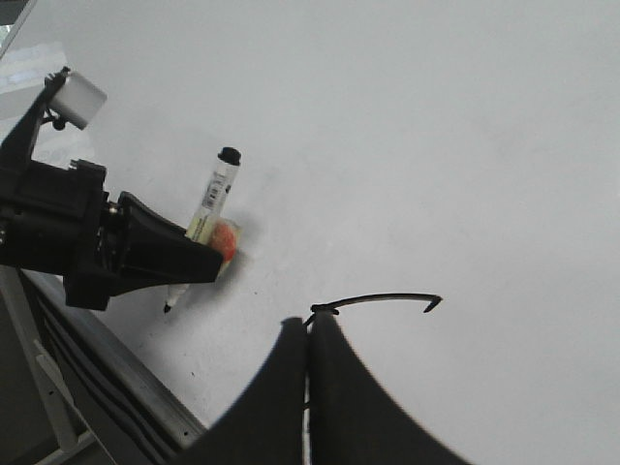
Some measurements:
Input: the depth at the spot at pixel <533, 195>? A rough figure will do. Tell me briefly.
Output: In camera coordinates, the spot at pixel <533, 195> has a depth of 0.27 metres.
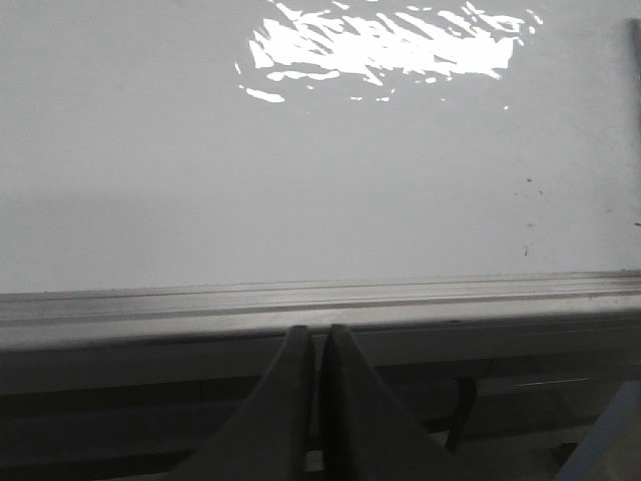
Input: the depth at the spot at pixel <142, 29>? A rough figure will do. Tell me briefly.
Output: In camera coordinates, the spot at pixel <142, 29> has a depth of 0.19 metres.
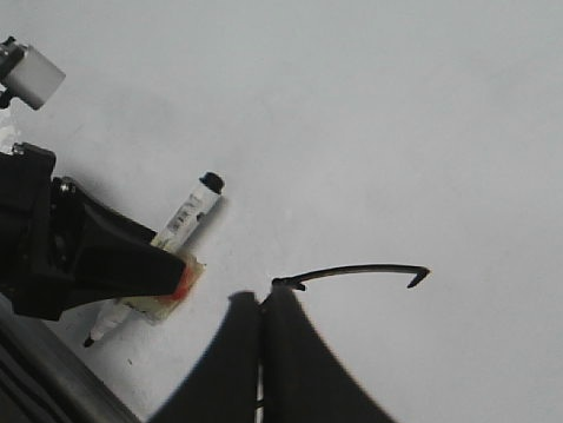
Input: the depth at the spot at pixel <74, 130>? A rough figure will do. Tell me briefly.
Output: In camera coordinates, the spot at pixel <74, 130> has a depth of 0.44 metres.
